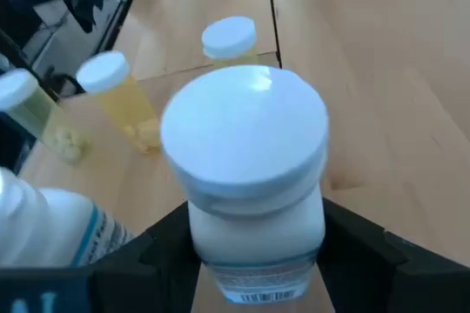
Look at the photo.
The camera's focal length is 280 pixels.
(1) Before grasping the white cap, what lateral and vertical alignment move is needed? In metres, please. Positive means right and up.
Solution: (-0.013, +0.060)
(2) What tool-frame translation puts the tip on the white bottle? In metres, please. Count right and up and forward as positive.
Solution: (-0.008, +0.032, -0.046)
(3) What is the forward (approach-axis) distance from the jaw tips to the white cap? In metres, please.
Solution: 0.046
